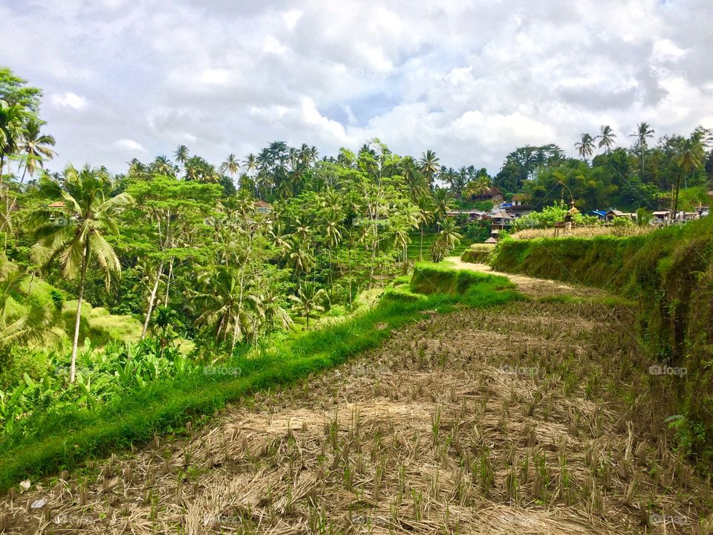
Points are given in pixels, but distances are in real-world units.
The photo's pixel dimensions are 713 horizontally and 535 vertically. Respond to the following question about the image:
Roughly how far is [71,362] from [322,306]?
2751 centimetres

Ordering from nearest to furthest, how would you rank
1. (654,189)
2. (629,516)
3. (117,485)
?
(629,516), (117,485), (654,189)

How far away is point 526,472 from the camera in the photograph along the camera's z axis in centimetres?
264

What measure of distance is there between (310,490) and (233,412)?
71.5 inches

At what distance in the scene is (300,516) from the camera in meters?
2.38

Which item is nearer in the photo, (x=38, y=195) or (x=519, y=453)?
(x=519, y=453)

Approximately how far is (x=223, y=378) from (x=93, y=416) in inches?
59.3

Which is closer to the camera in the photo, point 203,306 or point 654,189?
point 203,306

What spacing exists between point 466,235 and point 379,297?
46.8 m

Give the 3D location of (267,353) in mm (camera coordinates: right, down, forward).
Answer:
(-1464, 1404, 6414)

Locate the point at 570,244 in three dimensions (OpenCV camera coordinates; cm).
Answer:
(840, -92, 1536)

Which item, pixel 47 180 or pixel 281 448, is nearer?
pixel 281 448

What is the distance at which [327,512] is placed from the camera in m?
2.39

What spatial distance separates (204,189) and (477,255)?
1989 cm

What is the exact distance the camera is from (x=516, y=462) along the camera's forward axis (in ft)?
9.05

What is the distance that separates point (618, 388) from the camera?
416 centimetres

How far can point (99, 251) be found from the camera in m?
16.8

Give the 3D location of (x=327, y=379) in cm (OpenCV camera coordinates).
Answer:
(-38, 144, 505)

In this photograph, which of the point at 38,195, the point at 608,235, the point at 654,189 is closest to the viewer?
the point at 608,235

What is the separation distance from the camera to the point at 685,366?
3.51 m

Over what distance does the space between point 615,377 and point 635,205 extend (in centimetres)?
6774

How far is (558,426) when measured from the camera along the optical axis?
132 inches

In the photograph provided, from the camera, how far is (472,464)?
2.81m
